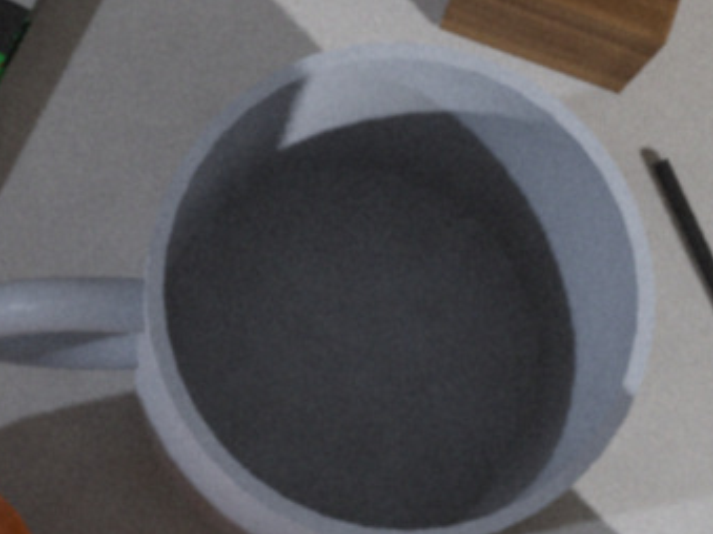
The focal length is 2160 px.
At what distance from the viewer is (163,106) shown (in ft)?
1.555

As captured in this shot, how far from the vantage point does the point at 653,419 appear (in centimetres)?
47.5

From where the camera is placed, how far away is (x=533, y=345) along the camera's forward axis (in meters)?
0.470

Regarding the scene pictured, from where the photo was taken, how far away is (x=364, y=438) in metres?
0.462

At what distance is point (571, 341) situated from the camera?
1.439 feet

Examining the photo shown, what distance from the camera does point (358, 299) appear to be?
0.467 metres

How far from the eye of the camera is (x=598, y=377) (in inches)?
16.03
